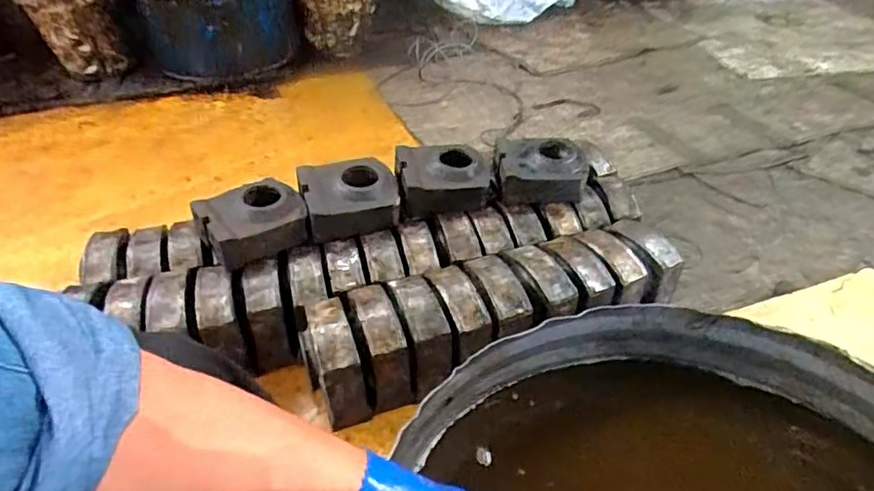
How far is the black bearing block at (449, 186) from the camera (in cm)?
118.0
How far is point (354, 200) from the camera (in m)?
1.10
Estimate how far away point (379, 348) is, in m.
0.95
